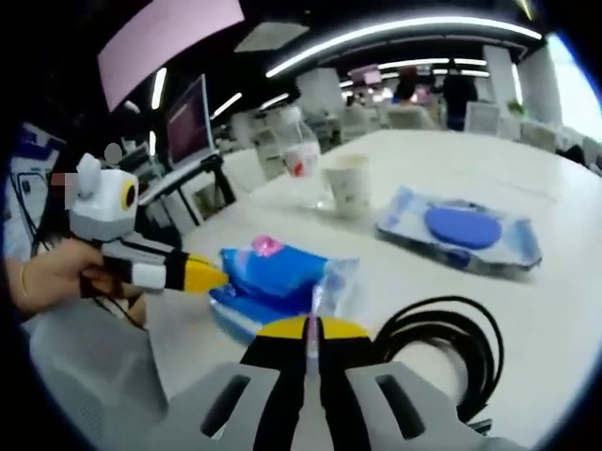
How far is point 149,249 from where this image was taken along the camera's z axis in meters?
0.157

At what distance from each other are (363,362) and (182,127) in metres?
0.736

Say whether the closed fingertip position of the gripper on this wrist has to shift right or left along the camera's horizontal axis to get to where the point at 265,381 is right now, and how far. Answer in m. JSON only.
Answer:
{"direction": "left", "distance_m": 0.026}

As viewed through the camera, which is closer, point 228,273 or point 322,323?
point 322,323

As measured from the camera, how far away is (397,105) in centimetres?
172.7

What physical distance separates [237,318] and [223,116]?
571.5 centimetres

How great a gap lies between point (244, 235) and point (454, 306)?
331 mm

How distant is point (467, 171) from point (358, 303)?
1.307 feet

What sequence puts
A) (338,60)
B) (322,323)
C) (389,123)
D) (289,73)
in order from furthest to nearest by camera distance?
(289,73) > (338,60) > (389,123) > (322,323)

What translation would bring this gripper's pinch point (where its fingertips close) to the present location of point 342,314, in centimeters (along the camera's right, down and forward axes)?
(1.9, 2.2, 4.0)

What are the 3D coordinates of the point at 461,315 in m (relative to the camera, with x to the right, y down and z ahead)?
(0.125, 0.071, 0.117)

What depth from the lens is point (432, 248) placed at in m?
0.187

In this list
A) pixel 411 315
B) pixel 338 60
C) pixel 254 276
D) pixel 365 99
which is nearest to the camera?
pixel 411 315

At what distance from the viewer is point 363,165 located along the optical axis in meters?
0.240

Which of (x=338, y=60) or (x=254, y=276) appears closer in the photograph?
(x=254, y=276)

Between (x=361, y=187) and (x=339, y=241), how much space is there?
0.256ft

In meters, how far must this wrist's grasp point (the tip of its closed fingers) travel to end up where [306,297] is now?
0.032

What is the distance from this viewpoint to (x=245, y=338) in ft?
0.546

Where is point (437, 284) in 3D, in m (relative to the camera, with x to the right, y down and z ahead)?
(0.124, 0.053, 0.159)

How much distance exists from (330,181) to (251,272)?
0.534 ft

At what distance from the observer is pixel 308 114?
10.326 feet

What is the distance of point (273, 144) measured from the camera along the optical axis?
9.380 feet

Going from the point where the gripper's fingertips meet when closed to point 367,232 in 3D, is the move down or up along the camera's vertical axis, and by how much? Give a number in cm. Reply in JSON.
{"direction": "up", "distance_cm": 5.1}

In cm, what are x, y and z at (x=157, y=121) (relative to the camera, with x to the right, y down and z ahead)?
(-332.7, -236.0, 291.7)

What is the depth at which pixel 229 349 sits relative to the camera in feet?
0.521

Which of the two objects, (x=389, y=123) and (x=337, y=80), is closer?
(x=389, y=123)

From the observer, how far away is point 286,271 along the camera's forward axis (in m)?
0.180
